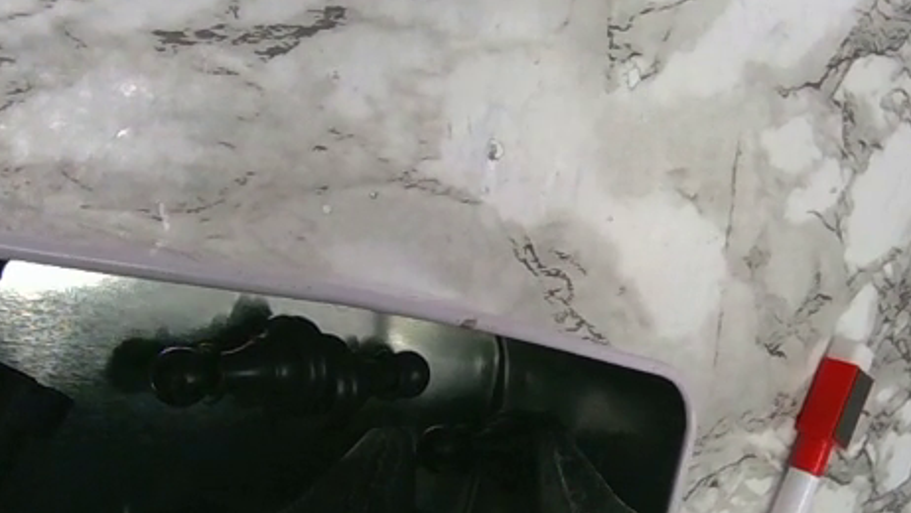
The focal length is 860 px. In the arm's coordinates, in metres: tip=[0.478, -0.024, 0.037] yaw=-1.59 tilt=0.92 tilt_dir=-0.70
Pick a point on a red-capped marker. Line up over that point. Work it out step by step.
Red-capped marker: at (842, 381)
Where the gripper would land: (453, 439)
Offset right in the image ≈ 0.139 m
Offset up in the image ≈ -0.014 m, after correcting for the viewing angle (in raw pixels, the point is above the landing spot)
Image right, in the arm's axes = (cos(yaw), sin(yaw)) = (cos(-1.59), sin(-1.59)) = (-0.019, -1.000)
Image up, in the arm's axes = (-sin(yaw), cos(yaw)) = (1.000, -0.019)
Move = offset right × image right + offset up × image up = 0.139 × (-0.019, -1.000) + (-0.014) × (1.000, -0.019) = (-0.017, -0.139) m
Target = tip + move = (0.478, -0.024) + (-0.017, -0.139) = (0.461, -0.163) m
Distance to move = √((-0.017)² + (-0.139)²) = 0.140 m
Lined up to begin with (within 0.02 m)? 0.140 ≥ 0.02, so no
